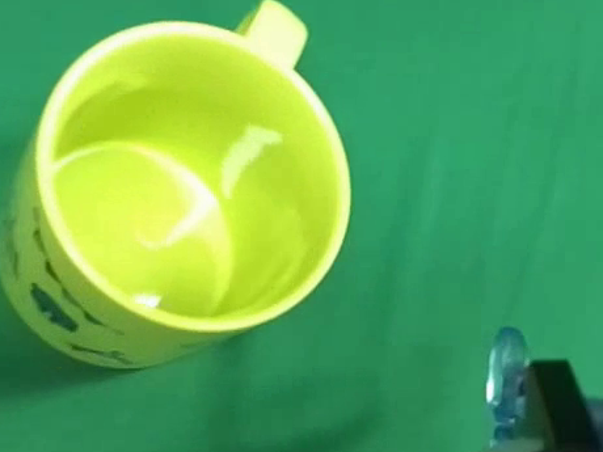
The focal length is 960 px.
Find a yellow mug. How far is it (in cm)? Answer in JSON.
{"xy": [176, 220], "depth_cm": 34.3}
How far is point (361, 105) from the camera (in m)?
0.401
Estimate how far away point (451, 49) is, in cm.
42.9
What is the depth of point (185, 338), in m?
0.262
